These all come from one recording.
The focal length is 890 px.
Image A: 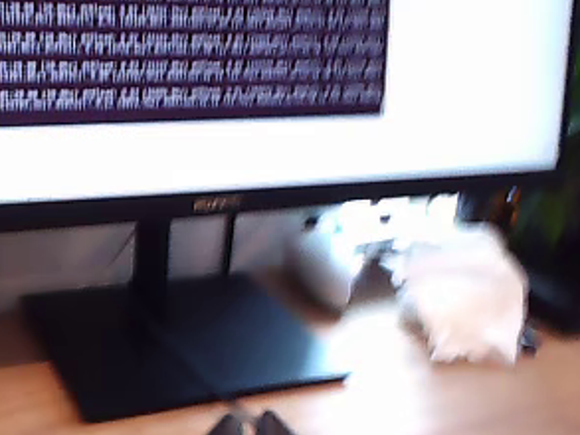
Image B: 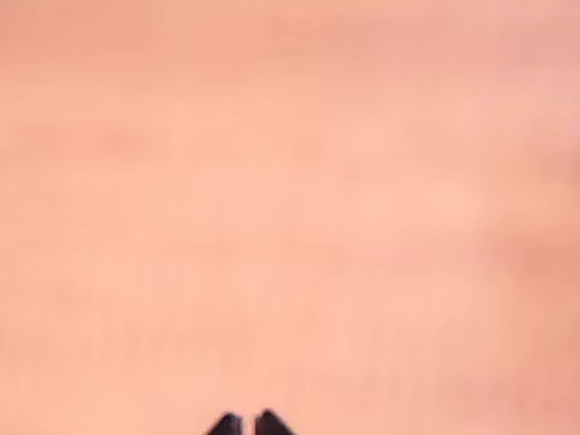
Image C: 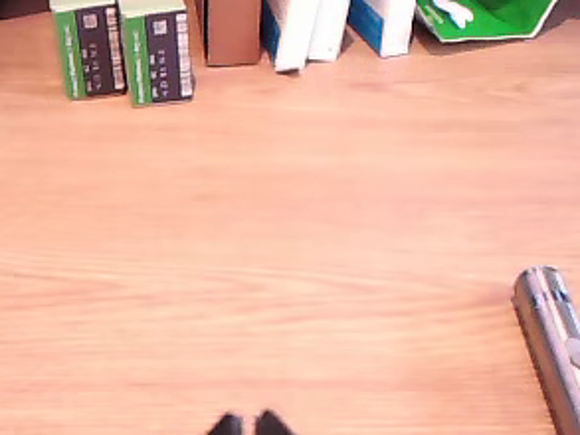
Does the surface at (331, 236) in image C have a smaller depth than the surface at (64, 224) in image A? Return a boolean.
True

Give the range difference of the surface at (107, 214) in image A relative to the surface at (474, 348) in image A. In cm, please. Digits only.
-11.9

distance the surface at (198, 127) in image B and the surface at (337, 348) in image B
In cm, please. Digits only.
9.3

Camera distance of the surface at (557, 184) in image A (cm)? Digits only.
67.5

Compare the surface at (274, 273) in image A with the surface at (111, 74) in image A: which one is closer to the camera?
surface at (111, 74) in image A

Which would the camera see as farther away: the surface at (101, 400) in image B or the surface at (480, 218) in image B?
surface at (480, 218) in image B

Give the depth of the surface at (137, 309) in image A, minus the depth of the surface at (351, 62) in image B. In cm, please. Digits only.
35.3

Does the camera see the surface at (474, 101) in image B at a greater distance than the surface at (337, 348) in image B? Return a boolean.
True

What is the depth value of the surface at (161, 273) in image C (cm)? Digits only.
34.5

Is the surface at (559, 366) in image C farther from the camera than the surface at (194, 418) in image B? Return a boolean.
True

